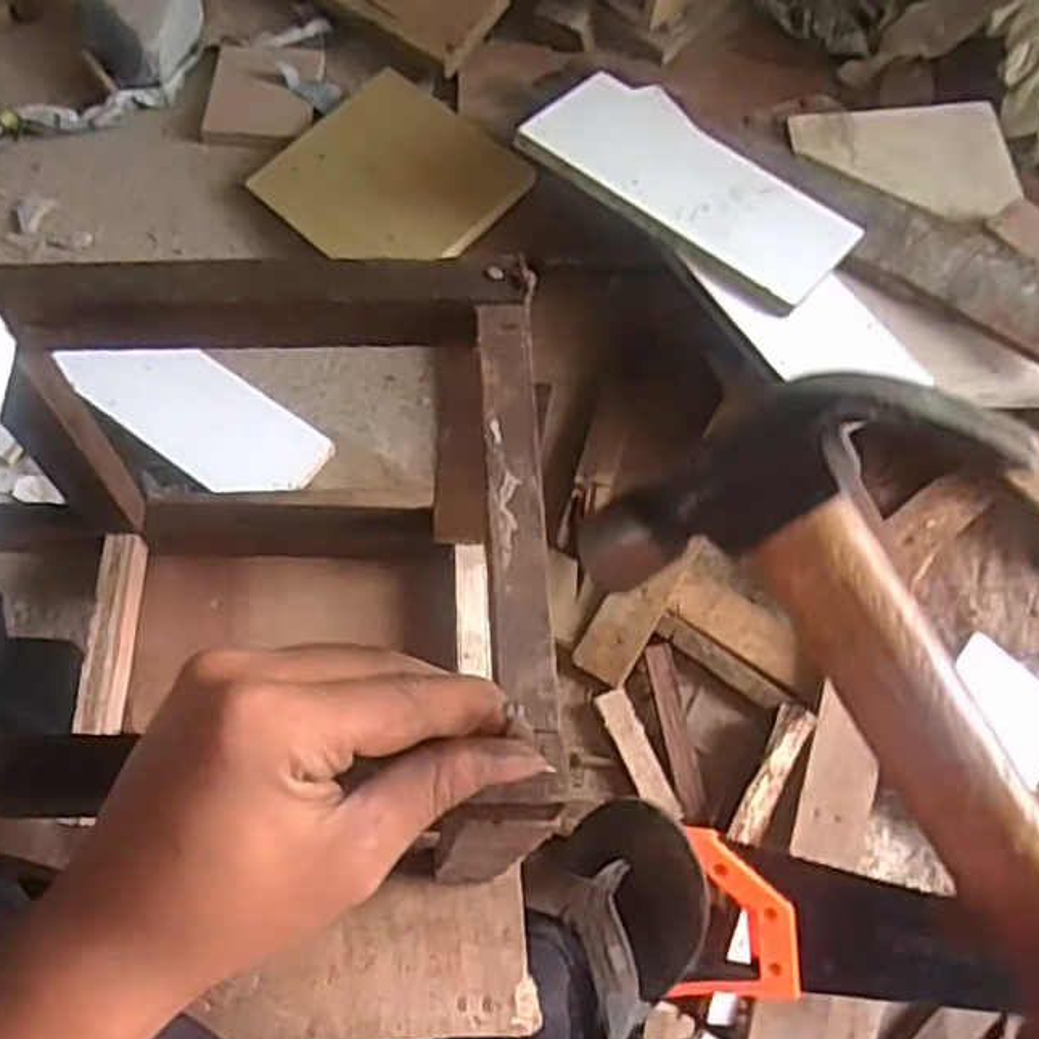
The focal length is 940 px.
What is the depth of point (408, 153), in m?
0.923
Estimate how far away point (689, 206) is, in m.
0.830
